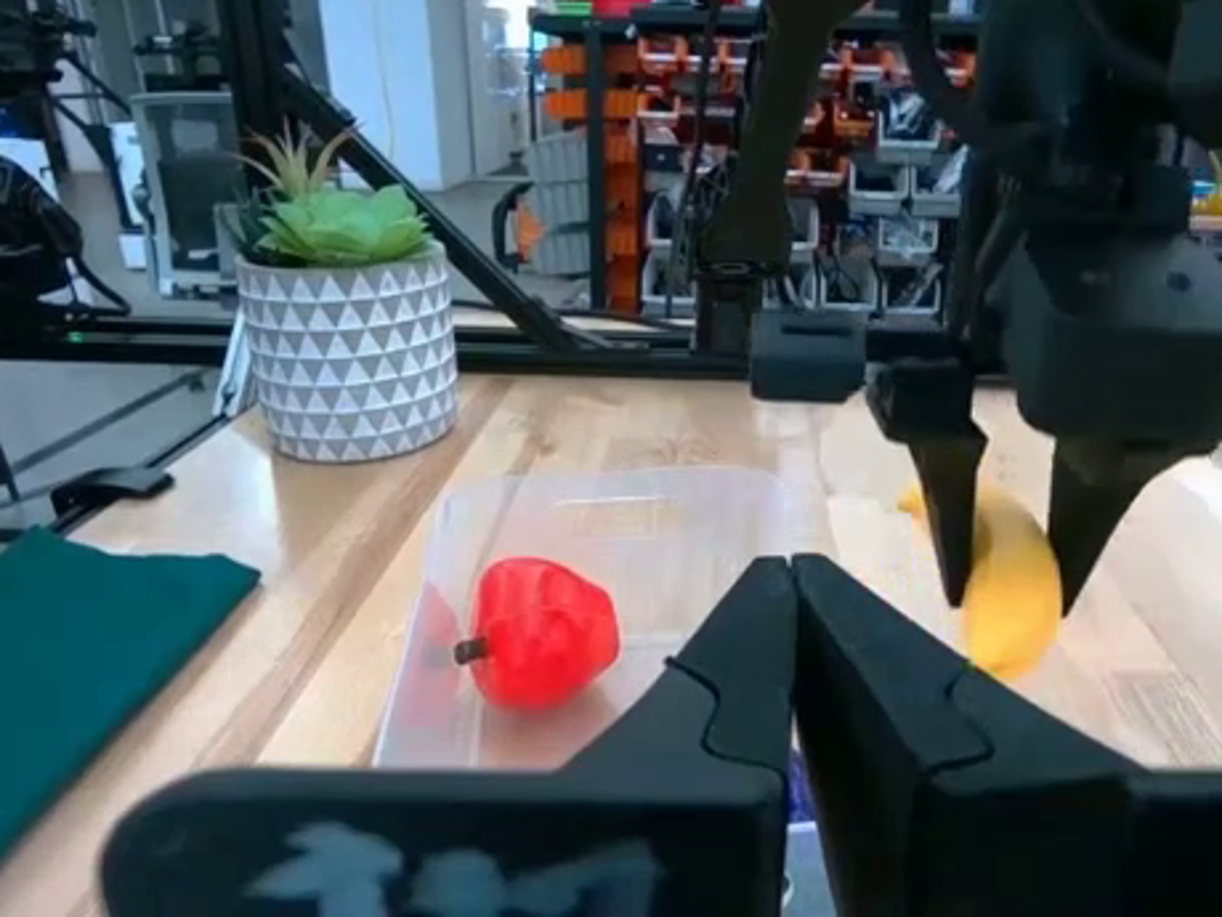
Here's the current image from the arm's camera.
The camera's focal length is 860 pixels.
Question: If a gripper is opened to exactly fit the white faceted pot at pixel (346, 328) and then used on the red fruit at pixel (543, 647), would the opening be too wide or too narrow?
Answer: too wide

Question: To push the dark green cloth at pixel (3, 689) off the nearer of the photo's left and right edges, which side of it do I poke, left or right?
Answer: right

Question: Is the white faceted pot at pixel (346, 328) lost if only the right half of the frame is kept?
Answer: yes

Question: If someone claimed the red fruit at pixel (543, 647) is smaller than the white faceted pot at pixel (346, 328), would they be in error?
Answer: no

